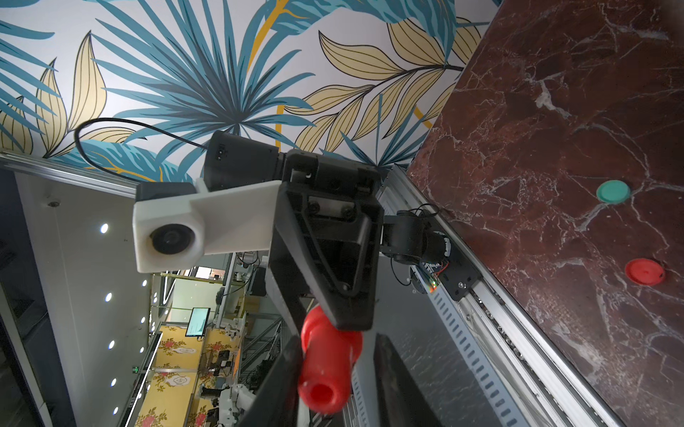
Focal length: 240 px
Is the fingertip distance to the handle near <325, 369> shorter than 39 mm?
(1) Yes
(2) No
(1) Yes
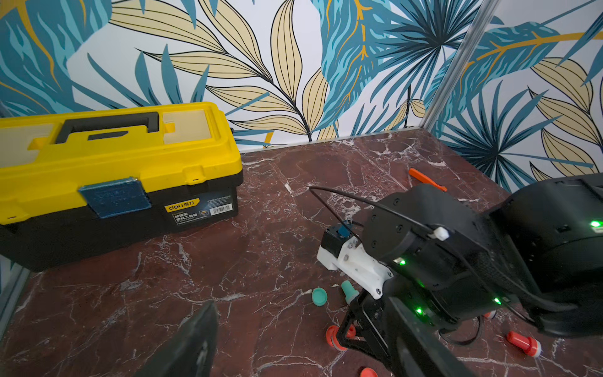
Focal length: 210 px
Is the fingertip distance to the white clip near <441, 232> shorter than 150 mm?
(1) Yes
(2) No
(1) Yes
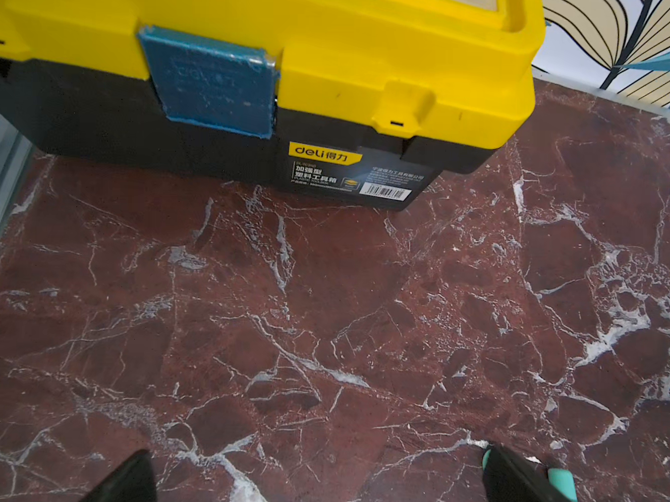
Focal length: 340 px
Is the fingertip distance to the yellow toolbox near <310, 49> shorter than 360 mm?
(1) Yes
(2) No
(1) Yes
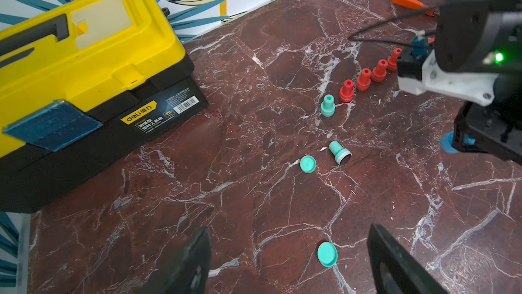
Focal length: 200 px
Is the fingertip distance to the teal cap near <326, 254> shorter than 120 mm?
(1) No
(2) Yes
(1) No
